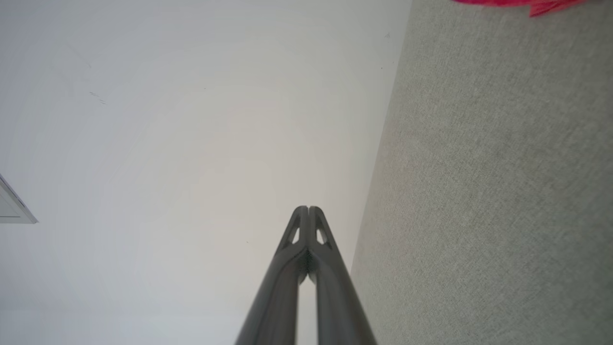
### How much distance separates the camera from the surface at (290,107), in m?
0.514 metres

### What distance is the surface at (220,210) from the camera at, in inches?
24.1 inches

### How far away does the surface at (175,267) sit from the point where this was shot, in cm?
67.2 centimetres

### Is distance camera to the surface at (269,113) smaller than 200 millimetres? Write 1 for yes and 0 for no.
0

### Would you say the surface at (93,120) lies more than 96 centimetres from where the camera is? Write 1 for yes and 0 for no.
0

